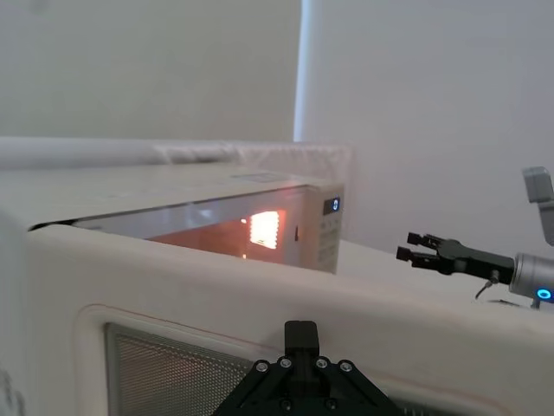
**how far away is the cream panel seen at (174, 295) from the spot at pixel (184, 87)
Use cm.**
68.0 centimetres

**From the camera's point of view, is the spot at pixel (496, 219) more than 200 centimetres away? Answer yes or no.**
no

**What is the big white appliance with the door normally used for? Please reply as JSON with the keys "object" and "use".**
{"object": "microwave oven", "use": "heating or cooking food"}

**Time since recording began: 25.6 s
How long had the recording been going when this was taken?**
The recording had been going for 25.6 seconds.

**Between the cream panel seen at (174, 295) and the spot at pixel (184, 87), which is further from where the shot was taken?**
the spot at pixel (184, 87)

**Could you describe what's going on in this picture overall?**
A white microwave stands with its door open towards the camera, and a warm light glows inside it. A robot arm with a black gripper reaches in from the right, and the tips of another black gripper show at the bottom. Plain pale walls fill the background.

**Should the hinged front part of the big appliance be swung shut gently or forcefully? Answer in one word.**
Gently

